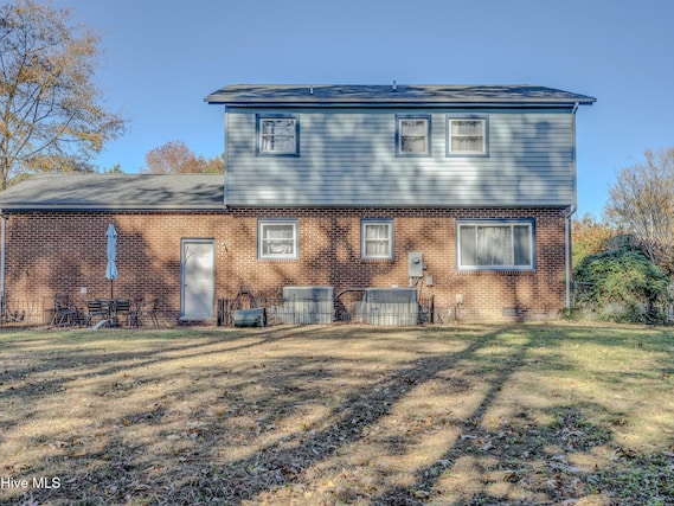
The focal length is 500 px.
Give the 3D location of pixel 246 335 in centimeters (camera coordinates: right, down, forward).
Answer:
(-193, 178, 1063)

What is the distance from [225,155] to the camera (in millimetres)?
13881

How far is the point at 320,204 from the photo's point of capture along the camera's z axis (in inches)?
544

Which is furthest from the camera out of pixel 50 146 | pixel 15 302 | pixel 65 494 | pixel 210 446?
pixel 50 146

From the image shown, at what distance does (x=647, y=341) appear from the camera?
9.58 metres

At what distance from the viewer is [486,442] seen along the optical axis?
14.5 ft

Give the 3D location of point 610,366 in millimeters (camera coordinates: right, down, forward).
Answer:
(3992, 1659, 7294)

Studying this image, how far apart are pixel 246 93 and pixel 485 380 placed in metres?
11.4

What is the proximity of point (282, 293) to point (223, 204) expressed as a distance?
2964 mm

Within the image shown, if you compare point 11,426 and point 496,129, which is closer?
point 11,426

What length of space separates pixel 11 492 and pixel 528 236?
1332 centimetres

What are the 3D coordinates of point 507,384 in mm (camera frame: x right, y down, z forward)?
(2122, 1636, 6207)

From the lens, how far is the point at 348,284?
13.8 metres

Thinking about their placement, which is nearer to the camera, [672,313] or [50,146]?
[672,313]

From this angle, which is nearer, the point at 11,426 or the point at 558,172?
the point at 11,426

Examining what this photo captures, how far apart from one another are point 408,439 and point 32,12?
28032 mm

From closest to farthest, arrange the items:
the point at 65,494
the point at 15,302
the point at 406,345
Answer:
the point at 65,494
the point at 406,345
the point at 15,302

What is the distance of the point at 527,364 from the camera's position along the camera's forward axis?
7375 mm

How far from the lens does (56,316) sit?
13402 mm

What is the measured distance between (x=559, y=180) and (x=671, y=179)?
19092mm

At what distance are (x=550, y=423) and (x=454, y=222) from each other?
9.55m

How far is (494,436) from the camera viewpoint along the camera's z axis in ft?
14.9

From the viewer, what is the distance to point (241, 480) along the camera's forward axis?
144 inches
